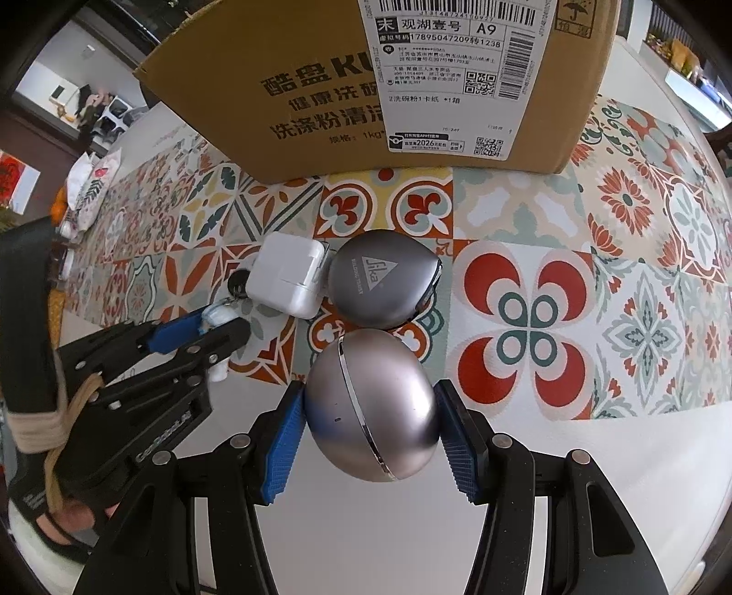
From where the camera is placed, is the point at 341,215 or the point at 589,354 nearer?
the point at 589,354

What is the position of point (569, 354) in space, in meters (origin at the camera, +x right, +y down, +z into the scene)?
(0.111, 0.022, 0.128)

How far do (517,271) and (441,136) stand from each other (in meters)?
0.088

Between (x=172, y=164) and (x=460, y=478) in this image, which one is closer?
(x=460, y=478)

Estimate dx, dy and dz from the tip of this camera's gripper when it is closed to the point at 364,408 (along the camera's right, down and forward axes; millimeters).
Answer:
(-3, -4, -35)

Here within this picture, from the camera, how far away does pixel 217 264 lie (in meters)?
0.206

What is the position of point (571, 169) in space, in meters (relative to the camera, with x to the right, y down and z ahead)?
(0.142, -0.103, 0.141)

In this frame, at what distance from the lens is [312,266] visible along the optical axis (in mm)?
147

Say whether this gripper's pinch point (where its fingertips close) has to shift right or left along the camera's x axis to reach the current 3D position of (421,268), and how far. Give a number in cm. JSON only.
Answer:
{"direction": "right", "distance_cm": 2.3}

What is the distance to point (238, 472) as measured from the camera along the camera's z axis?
0.201ft

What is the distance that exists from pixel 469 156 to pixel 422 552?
0.811 ft

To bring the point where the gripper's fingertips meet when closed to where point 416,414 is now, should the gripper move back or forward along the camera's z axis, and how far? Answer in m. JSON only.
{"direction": "back", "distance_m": 0.035}

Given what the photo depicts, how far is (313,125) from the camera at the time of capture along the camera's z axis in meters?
0.132

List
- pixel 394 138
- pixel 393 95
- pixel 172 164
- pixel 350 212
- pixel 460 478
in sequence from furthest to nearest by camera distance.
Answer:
pixel 172 164, pixel 350 212, pixel 394 138, pixel 393 95, pixel 460 478

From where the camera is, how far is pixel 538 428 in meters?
0.125

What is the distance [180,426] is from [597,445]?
0.213 meters

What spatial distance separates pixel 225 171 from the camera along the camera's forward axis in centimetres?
23.0

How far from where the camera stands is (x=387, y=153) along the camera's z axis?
0.513 feet

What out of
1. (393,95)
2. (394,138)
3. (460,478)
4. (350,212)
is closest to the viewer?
(460,478)

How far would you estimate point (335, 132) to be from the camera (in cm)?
13.9

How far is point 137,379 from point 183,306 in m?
0.138

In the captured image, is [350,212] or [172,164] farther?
[172,164]

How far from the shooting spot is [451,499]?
0.430 feet

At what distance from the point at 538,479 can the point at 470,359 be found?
8.6cm

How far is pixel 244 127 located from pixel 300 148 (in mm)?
40

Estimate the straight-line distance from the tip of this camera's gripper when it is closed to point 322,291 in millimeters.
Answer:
66

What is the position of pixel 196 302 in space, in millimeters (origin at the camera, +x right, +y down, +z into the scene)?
(-147, -11, 206)
